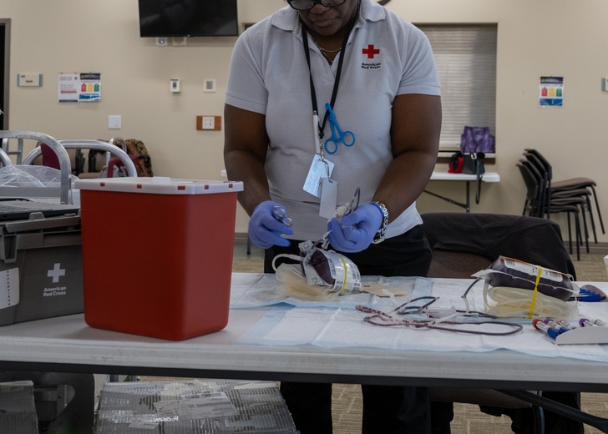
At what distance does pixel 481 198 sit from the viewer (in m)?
6.36

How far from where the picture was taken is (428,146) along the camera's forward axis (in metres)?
1.53

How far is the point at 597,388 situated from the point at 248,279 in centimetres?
81

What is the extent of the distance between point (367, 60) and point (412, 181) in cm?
27

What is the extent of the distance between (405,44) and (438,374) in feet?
2.64

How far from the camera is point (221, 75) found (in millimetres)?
6546

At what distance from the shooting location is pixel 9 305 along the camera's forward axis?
3.74 ft

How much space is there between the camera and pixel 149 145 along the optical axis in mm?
6701

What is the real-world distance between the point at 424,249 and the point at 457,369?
70 centimetres

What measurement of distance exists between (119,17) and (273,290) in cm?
584

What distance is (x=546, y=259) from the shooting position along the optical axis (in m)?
1.73

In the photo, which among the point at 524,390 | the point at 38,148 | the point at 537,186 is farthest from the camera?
the point at 537,186

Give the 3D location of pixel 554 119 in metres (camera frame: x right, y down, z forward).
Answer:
(2.17, -0.84, 6.19)

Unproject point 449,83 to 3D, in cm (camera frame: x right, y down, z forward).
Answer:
(130, -119, 641)

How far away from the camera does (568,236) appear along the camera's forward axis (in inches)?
244

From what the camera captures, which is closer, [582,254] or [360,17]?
[360,17]

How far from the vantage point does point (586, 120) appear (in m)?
6.14

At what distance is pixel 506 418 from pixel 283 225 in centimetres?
162

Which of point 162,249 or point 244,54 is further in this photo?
point 244,54

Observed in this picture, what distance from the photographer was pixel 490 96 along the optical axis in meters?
6.36

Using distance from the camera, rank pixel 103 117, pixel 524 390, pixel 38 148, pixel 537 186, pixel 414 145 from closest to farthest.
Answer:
pixel 524 390, pixel 414 145, pixel 38 148, pixel 537 186, pixel 103 117

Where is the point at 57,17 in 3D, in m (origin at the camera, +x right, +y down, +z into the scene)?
(-2.28, -1.84, 6.78)

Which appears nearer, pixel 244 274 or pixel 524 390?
pixel 524 390
